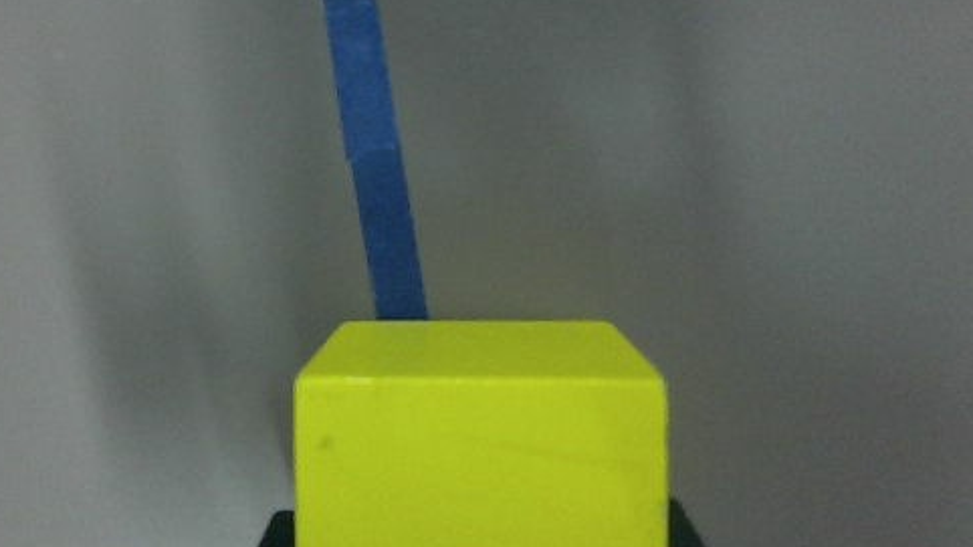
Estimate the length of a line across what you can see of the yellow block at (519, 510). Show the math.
True size ≈ 5.0 cm
Opposite edges: (297, 510), (665, 510)
Size in the image = 665 - 297 = 368 px
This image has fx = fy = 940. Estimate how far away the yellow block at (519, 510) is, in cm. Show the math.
Depth = focal length · true size / size in the image = 940 · 5.0 / 368 = 12.8 cm
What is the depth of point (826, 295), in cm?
16.6
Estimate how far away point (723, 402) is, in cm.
16.9
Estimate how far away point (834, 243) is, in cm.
16.6
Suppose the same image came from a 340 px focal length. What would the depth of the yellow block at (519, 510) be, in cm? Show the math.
Depth = focal length · true size / size in the image = 340 · 5.0 / 368 = 4.6 cm
